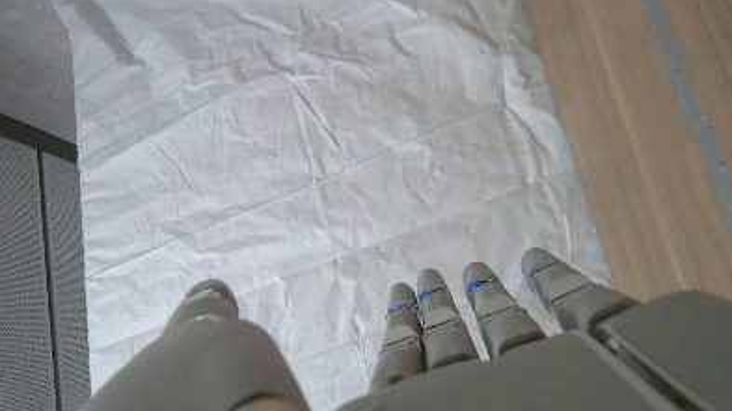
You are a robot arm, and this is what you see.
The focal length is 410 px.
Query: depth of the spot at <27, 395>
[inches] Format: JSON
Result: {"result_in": 45.8}
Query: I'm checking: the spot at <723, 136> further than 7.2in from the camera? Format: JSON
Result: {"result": true}
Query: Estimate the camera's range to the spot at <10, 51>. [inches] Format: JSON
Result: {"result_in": 46.6}
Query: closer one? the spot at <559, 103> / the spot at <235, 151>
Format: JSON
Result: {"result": "spot at <559, 103>"}
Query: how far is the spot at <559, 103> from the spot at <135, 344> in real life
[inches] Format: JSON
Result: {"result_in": 29.0}
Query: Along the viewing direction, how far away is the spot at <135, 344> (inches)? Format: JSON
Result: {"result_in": 26.1}
